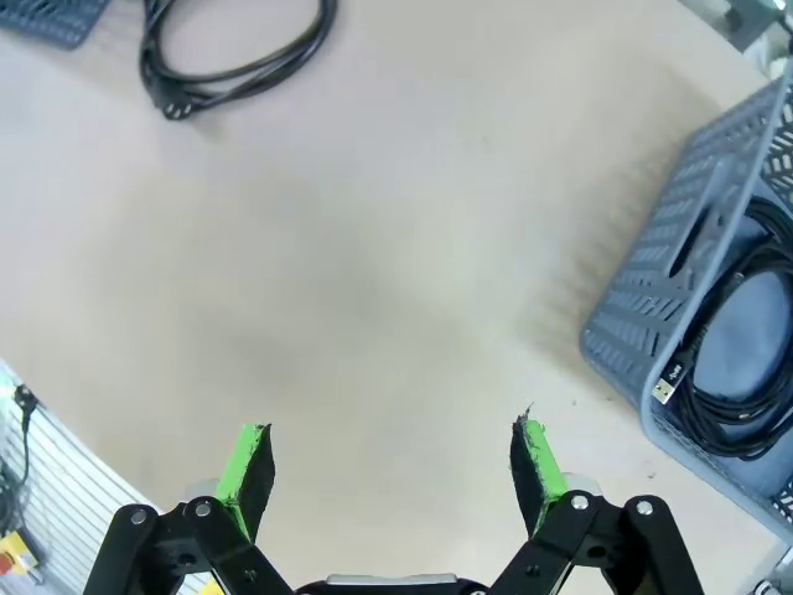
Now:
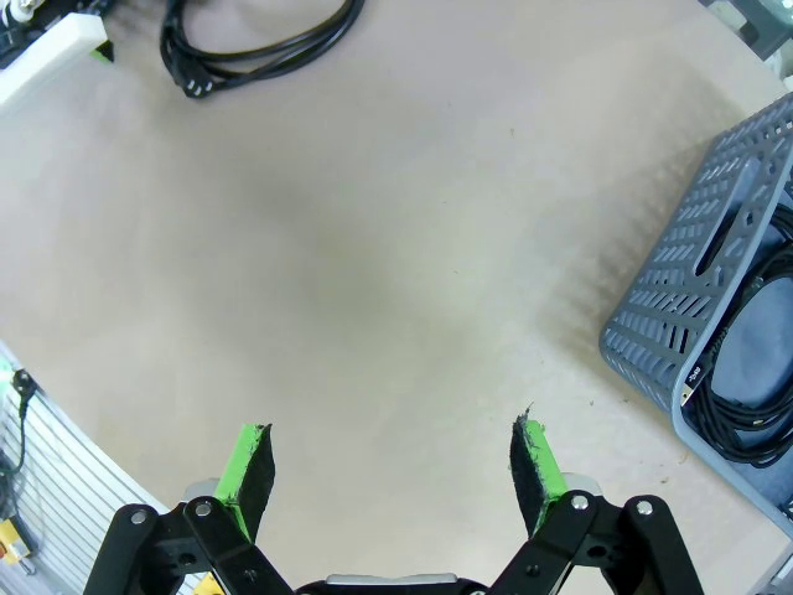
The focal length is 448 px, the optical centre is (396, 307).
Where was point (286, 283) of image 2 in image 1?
[272, 295]
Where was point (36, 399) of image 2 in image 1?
[38, 413]
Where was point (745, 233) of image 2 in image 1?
[715, 235]
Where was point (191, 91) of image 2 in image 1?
[170, 113]
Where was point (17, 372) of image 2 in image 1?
[19, 387]
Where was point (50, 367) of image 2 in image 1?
[49, 383]
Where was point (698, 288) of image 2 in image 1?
[671, 289]
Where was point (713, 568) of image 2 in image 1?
[706, 560]
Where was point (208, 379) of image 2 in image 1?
[202, 390]
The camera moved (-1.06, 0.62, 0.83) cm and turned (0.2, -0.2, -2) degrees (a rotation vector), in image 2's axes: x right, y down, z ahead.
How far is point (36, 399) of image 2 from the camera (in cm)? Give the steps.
Match in image 1: (38, 413)
Lens distortion: too large to triangulate
Depth ≈ 49.5 cm
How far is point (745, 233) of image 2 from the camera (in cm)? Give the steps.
Match in image 1: (715, 235)
Lens distortion: too large to triangulate
Depth ≈ 15.4 cm
